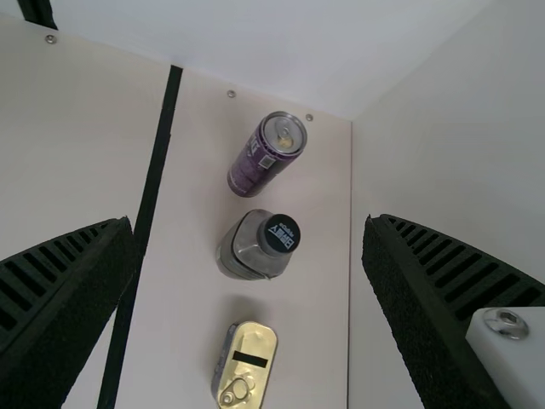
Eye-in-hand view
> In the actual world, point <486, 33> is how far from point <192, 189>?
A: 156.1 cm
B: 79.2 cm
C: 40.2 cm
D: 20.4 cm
C
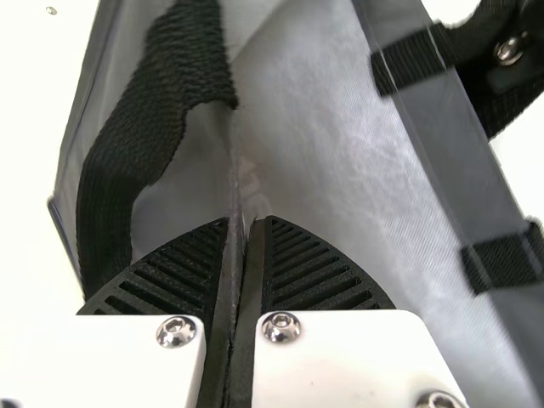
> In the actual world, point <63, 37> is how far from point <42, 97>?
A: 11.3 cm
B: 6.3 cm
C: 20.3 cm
A
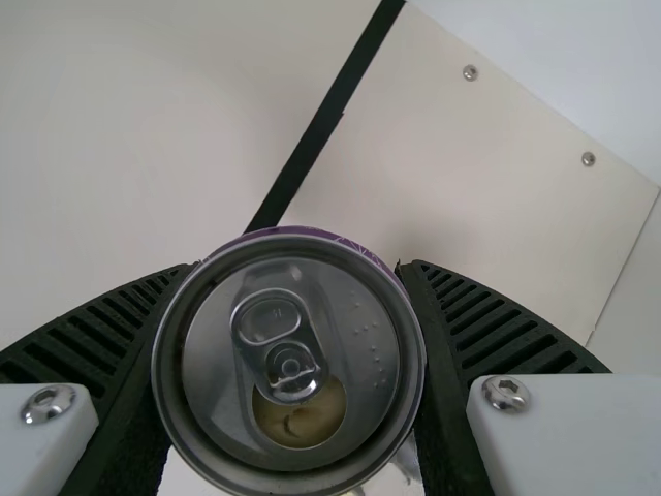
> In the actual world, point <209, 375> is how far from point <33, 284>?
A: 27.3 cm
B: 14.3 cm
A
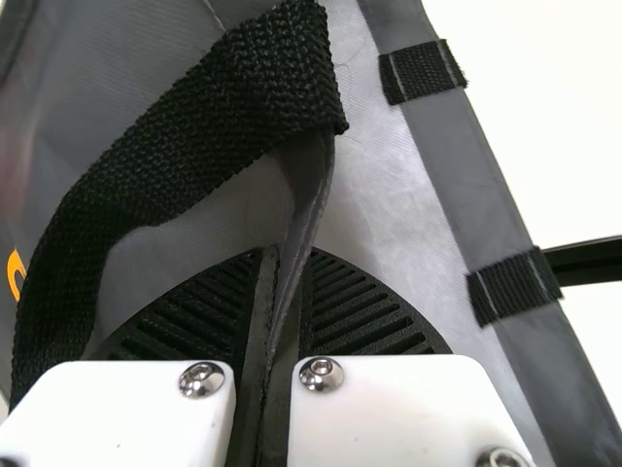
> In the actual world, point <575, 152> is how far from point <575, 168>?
1.6 cm
